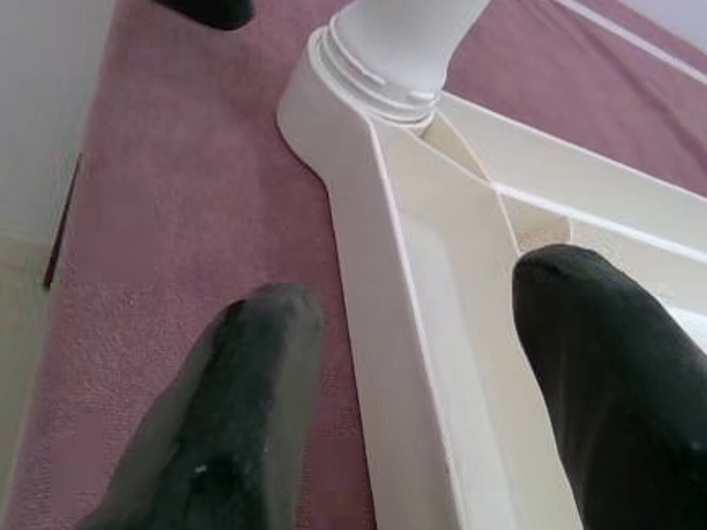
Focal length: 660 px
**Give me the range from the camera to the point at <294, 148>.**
Around 24.8 centimetres.

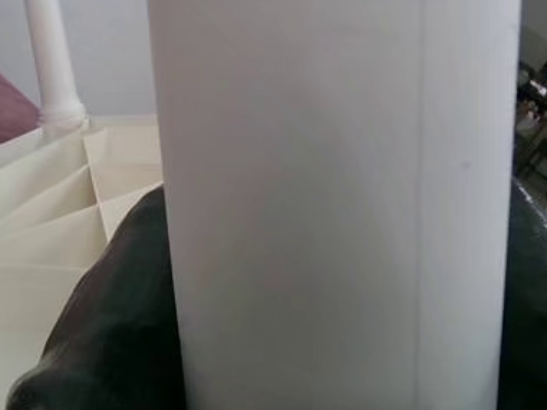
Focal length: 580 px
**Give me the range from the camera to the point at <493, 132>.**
Around 6.5 centimetres.

